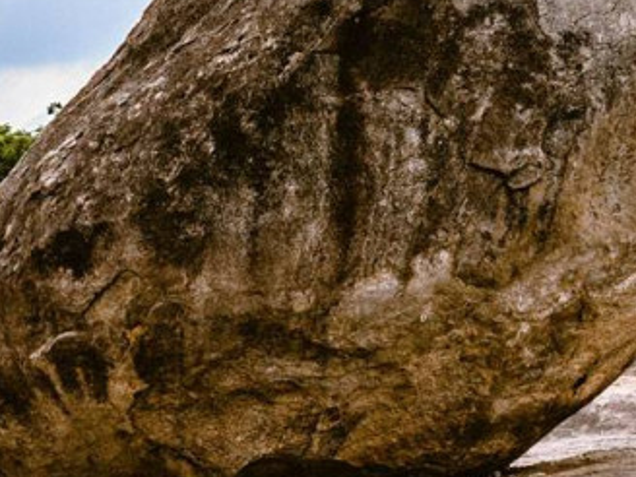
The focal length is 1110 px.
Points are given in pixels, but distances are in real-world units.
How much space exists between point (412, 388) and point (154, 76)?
2.38 m

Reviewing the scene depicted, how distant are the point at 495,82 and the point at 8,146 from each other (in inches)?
1201

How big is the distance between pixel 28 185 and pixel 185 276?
132 centimetres

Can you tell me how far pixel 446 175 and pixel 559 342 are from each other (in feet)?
3.86

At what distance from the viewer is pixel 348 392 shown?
6.20 metres

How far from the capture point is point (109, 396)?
243 inches

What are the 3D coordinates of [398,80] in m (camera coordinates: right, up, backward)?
(0.44, 0.88, -6.14)

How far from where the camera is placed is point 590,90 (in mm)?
6133

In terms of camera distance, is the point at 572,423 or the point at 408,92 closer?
the point at 408,92

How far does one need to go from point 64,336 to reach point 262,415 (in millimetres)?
1186

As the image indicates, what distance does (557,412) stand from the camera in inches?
265

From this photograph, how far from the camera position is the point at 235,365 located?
6.09 metres

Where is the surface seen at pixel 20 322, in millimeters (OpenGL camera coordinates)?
(-1673, -474, -6181)

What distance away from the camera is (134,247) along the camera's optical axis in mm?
6008

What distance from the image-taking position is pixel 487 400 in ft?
20.9

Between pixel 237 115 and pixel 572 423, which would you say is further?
pixel 572 423

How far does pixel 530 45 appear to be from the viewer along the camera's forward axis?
6.16 meters

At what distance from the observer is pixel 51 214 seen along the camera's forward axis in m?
6.27

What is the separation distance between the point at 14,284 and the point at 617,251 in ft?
11.2

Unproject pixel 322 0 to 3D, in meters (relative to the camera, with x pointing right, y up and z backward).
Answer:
(0.03, 1.34, -6.21)

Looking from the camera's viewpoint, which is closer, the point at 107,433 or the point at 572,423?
the point at 107,433
